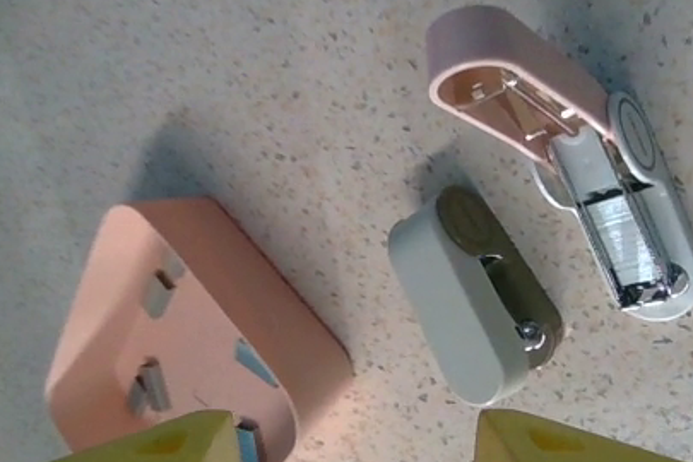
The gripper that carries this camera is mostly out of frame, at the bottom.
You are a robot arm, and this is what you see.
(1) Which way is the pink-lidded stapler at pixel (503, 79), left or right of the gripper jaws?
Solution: Right
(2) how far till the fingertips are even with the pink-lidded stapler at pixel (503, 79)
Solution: 3.2 inches
